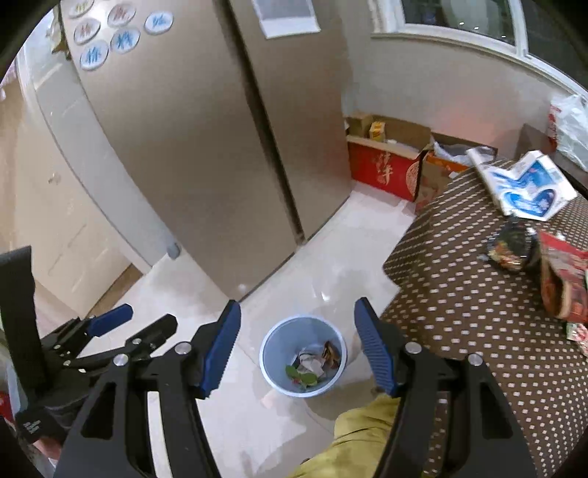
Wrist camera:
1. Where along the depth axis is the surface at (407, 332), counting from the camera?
Its depth is about 0.184 metres.
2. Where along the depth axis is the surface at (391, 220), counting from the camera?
Its depth is about 1.159 metres.
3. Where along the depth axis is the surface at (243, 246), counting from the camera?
Its depth is about 0.880 metres.
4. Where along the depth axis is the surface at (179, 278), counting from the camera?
Its depth is about 1.218 metres.
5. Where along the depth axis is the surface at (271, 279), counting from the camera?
Its depth is about 1.086 metres.
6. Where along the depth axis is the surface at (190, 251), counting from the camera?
Its depth is about 0.705 metres.
